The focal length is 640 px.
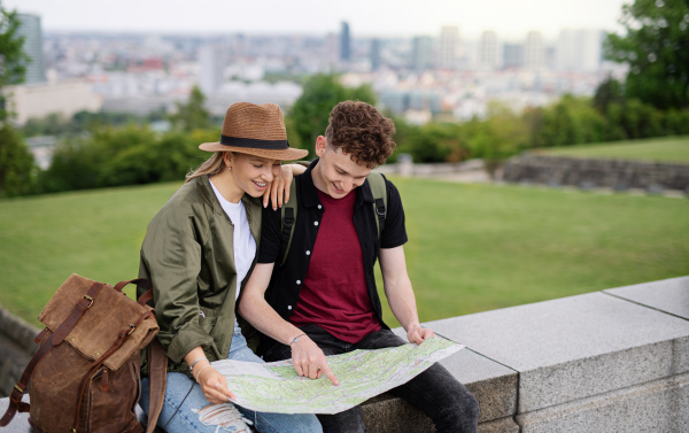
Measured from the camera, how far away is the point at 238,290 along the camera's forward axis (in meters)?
2.48

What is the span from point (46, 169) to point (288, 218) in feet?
154

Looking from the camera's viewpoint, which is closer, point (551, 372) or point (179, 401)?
point (179, 401)

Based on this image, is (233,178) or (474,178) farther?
(474,178)

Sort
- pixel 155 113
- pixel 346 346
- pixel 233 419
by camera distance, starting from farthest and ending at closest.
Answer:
pixel 155 113 > pixel 346 346 > pixel 233 419

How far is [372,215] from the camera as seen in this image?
8.72 feet

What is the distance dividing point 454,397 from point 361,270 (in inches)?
24.5

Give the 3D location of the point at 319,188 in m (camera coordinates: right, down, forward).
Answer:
(-0.10, -0.11, 2.65)

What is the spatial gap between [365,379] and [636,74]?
13.8 metres

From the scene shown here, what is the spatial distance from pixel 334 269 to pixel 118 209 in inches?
531

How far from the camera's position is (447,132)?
44344mm

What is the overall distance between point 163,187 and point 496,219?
10.7m

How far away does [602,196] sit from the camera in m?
15.1

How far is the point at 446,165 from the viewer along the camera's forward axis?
111 ft

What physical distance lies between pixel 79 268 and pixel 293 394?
315 inches

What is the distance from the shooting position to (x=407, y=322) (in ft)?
8.68

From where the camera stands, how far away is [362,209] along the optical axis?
8.71 feet

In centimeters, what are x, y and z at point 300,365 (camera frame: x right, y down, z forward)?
(-16, 53, 227)

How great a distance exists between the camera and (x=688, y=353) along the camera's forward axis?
10.2 ft

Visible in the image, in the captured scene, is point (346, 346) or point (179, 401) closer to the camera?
point (179, 401)

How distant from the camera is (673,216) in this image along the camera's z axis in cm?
1219

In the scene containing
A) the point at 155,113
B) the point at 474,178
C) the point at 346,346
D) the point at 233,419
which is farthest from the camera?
the point at 155,113

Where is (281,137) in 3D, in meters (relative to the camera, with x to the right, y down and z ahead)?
(-0.23, -0.30, 2.38)
